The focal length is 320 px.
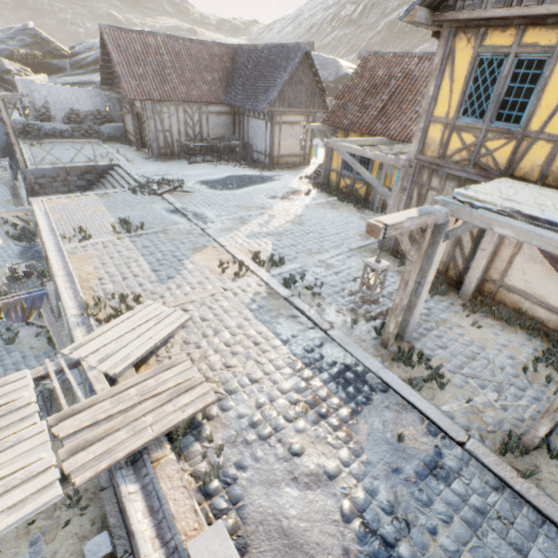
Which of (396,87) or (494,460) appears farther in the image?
(396,87)

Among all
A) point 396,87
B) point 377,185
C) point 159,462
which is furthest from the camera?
point 396,87

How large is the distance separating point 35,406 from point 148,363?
1.64 metres

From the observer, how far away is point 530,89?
20.8 feet

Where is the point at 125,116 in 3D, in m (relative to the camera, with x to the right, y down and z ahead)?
(-9.86, -10.51, 21.36)

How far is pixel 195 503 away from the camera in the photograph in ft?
12.6

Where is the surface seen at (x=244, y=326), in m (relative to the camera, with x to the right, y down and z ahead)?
(-0.73, 1.03, 6.88)

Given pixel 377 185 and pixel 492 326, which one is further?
pixel 377 185

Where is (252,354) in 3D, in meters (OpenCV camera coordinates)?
(-0.51, 1.47, 6.19)

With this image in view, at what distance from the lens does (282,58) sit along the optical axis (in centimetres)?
1723

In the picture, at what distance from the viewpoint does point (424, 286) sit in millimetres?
6014

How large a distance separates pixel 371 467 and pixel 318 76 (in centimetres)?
1896

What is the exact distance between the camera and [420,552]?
3.63 m

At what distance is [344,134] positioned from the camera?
14.3m

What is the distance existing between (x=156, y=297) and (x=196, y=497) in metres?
4.60

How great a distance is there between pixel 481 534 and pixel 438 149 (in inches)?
315

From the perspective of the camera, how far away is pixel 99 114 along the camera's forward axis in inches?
856

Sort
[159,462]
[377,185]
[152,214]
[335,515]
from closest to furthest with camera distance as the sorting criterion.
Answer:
[335,515] < [159,462] < [377,185] < [152,214]

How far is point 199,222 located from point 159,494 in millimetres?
8836

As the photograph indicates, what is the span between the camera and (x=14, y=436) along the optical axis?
4349mm

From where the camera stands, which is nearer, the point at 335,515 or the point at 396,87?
the point at 335,515

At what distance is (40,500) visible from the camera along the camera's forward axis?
3.71 m

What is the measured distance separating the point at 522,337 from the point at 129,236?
1106cm
